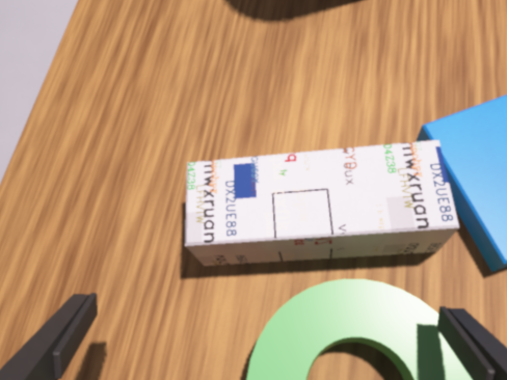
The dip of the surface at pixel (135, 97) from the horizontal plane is 0°.
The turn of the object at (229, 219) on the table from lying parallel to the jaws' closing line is 3°.
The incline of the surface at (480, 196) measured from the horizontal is 0°.
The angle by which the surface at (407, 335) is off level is 0°.
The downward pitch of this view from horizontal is 67°.
